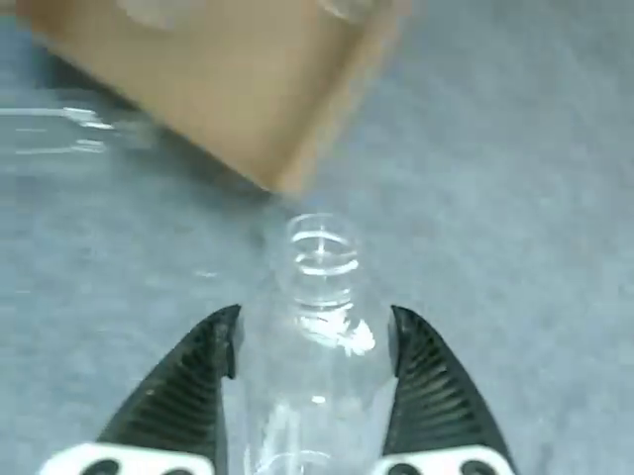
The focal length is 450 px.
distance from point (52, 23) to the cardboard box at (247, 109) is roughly 4 in
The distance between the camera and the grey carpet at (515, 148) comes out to 11 in.
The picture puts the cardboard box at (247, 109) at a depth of 10 in.
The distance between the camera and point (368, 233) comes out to 11 in.
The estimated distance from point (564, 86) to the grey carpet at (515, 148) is 2 in.
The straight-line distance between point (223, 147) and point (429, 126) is 5 in.
